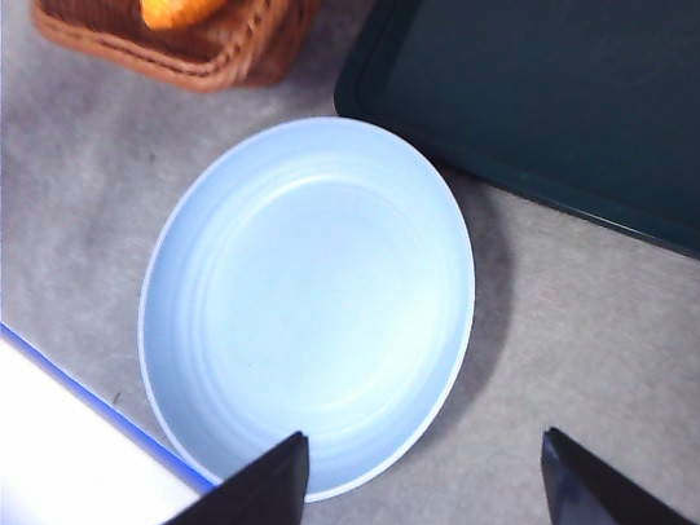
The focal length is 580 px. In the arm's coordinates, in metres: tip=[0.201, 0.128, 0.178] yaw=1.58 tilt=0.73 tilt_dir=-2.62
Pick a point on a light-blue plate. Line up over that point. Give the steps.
Light-blue plate: at (308, 291)
Where the gripper would land: (564, 454)
Error right in the picture ~ -0.135 m
Error up in the picture ~ 0.088 m
Picture right, in the arm's axes = (cos(yaw), sin(yaw)) = (cos(1.58), sin(1.58)) = (-0.009, 1.000)
Picture up, in the arm's axes = (-sin(yaw), cos(yaw)) = (-1.000, -0.009)
Move = error right * picture right + error up * picture up = -0.135 * (-0.009, 1.000) + 0.088 * (-1.000, -0.009) = (-0.087, -0.136) m
Goal = tip + move = (0.201, 0.128) + (-0.087, -0.136) = (0.114, -0.008) m
Length of the move = sqrt((-0.087)**2 + (-0.136)**2) = 0.161 m
Already lined up (within 0.02 m)? 0.161 >= 0.02, so no
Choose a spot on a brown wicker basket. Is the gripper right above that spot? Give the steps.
Brown wicker basket: at (249, 44)
Where the gripper would land: (564, 454)
Error right in the picture ~ -0.133 m
Error up in the picture ~ 0.200 m
Picture right, in the arm's axes = (cos(yaw), sin(yaw)) = (cos(1.58), sin(1.58)) = (-0.009, 1.000)
Picture up, in the arm's axes = (-sin(yaw), cos(yaw)) = (-1.000, -0.009)
Move = error right * picture right + error up * picture up = -0.133 * (-0.009, 1.000) + 0.200 * (-1.000, -0.009) = (-0.199, -0.135) m
Goal = tip + move = (0.201, 0.128) + (-0.199, -0.135) = (0.002, -0.007) m
Length of the move = sqrt((-0.199)**2 + (-0.135)**2) = 0.240 m
Lined up (within 0.02 m)? 0.240 >= 0.02, so no
